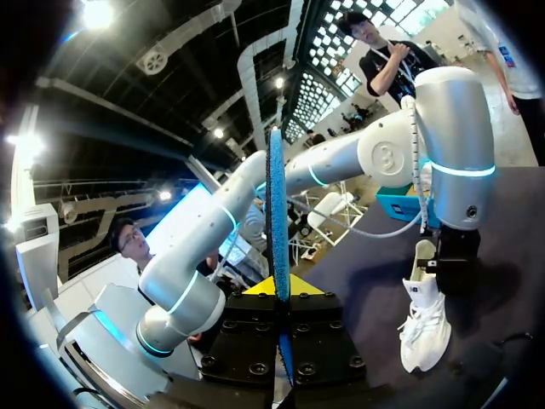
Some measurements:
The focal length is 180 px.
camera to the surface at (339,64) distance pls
452.6 cm
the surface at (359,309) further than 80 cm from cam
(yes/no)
no
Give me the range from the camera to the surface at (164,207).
557.2 cm
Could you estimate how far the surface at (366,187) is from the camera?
313.3 cm
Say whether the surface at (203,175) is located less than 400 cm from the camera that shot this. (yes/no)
no
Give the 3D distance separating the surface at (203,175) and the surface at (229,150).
174.8 cm
